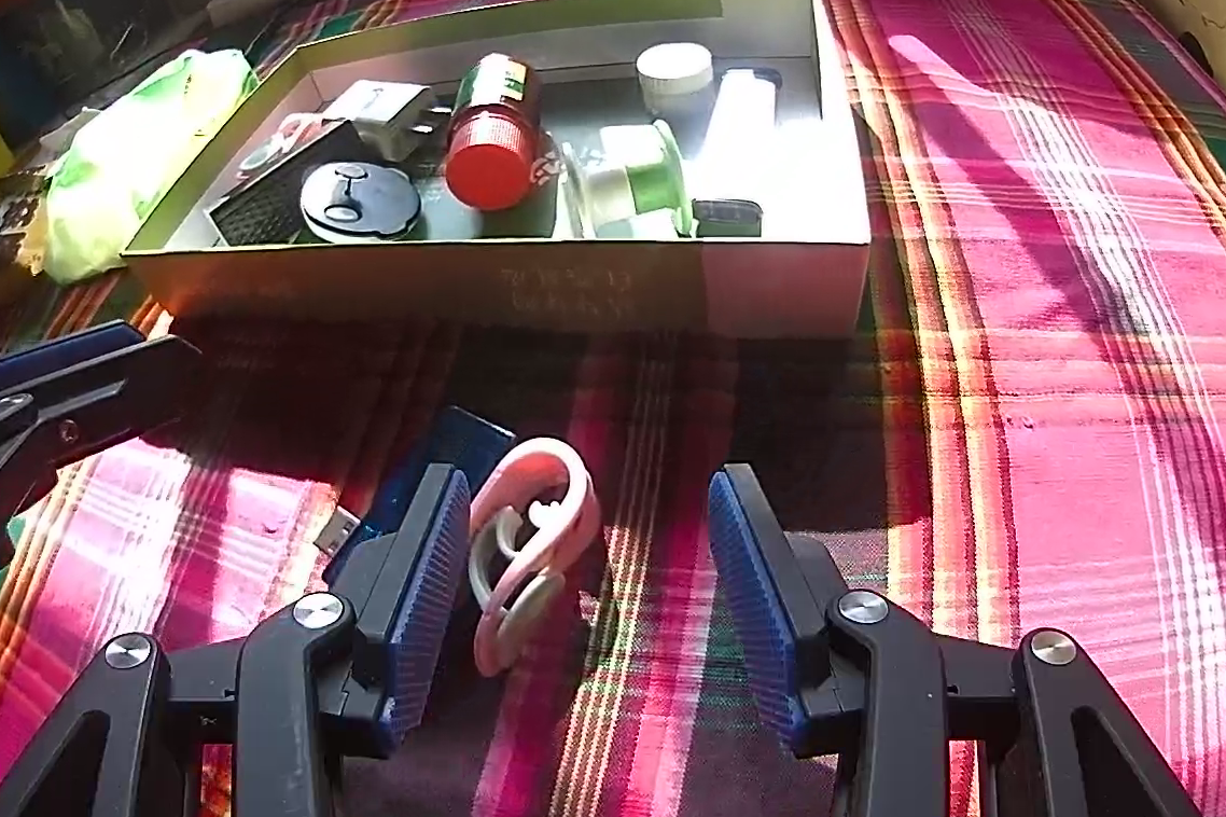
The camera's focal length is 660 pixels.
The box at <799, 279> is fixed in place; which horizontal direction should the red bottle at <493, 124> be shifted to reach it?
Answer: right
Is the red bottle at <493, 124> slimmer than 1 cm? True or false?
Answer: false
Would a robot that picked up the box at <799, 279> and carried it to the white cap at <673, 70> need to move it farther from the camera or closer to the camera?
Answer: farther
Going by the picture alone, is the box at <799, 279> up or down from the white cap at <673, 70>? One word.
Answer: down
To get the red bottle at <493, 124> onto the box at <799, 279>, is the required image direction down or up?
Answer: down
